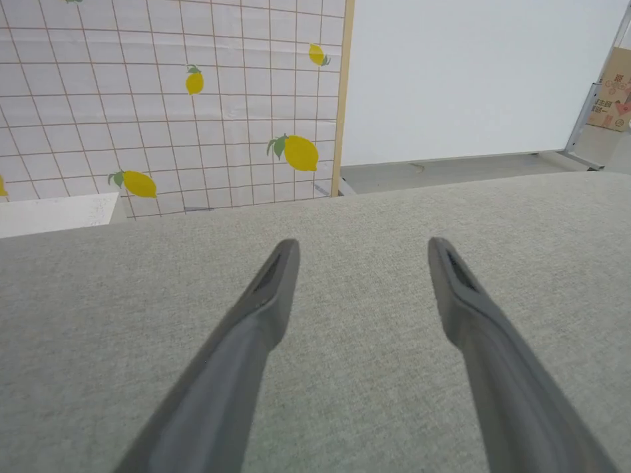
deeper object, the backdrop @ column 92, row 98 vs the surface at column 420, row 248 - the backdrop @ column 92, row 98
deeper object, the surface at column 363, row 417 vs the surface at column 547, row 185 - the surface at column 547, row 185
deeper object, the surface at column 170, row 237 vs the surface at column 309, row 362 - the surface at column 170, row 237
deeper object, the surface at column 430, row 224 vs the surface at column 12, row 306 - the surface at column 430, row 224
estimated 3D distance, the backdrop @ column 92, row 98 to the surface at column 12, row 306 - 55.4 cm
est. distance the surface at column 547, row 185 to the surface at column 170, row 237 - 37.5 cm
